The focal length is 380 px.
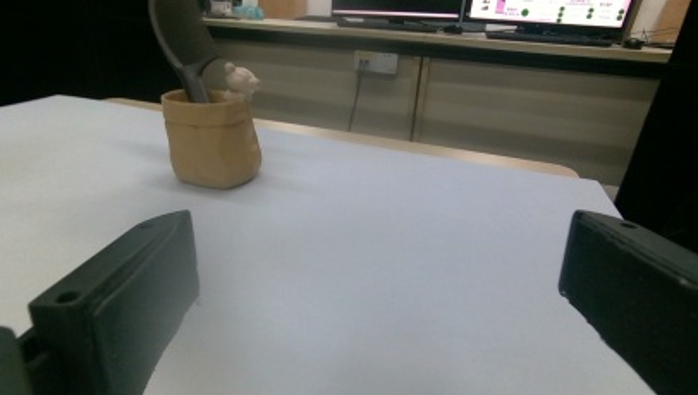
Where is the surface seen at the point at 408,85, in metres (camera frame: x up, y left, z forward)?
(0.453, -0.238, 1.503)

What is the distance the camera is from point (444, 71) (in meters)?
1.444

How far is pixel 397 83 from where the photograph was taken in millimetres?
1507

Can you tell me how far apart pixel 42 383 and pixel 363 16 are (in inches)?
77.36

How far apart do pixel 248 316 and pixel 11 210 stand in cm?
23.5

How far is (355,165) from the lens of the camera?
1.326 ft

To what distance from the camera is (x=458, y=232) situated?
0.964ft

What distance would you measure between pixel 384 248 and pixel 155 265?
212mm

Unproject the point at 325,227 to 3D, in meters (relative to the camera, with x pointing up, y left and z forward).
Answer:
(-0.023, 0.018, 0.292)

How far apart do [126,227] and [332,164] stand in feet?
0.680

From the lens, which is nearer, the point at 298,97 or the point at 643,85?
the point at 643,85

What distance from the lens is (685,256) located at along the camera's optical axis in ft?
0.224

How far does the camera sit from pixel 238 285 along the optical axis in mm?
228

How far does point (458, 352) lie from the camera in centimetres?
19.2

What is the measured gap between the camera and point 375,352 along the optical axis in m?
0.190

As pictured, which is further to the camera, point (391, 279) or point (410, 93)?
point (410, 93)

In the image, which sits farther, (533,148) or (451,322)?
(533,148)
